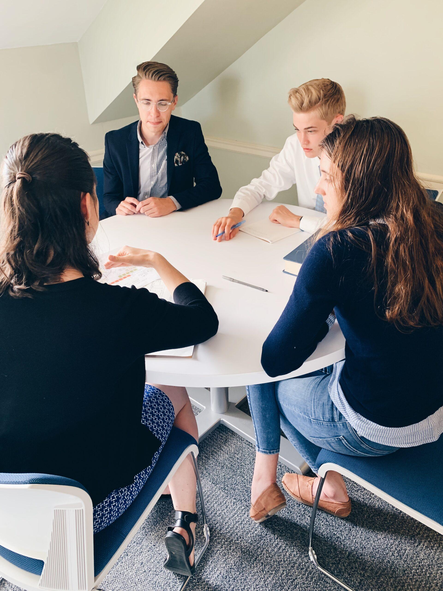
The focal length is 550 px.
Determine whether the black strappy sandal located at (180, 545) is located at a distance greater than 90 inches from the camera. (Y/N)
N
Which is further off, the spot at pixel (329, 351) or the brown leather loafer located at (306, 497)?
The brown leather loafer located at (306, 497)
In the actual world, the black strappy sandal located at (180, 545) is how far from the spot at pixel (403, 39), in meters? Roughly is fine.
2.16 meters
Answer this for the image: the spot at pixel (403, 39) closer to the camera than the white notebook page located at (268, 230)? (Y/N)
N
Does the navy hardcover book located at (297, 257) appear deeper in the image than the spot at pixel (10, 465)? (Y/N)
Y
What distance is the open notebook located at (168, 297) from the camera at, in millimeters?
1534 millimeters
